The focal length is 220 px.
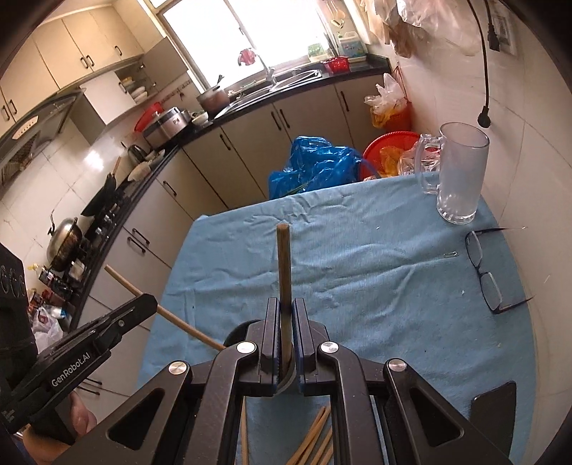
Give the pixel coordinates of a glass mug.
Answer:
[459,172]

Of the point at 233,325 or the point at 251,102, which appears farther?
the point at 251,102

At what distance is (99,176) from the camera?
1.143 metres

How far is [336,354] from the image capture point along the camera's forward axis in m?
0.071

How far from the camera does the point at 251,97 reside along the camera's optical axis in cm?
124.7

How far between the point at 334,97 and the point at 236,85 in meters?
0.982

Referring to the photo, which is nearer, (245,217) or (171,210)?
(245,217)

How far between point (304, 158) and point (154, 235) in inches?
35.18

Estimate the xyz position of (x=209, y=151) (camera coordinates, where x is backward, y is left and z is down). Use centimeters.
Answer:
(-135.7, 49.9, -65.7)

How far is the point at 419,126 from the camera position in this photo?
2.457ft

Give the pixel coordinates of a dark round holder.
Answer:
[286,379]

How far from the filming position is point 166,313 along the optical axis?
0.544 feet

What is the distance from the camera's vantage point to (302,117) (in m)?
1.112

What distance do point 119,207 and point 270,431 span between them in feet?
4.309

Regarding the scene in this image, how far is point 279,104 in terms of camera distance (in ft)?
3.472

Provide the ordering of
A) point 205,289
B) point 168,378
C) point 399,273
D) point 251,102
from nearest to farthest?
point 168,378 → point 399,273 → point 205,289 → point 251,102

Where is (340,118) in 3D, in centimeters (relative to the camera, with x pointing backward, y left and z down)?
(-108.1, -33.8, -74.0)

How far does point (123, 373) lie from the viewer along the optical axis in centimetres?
71.0

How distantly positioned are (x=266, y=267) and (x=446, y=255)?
0.994 feet
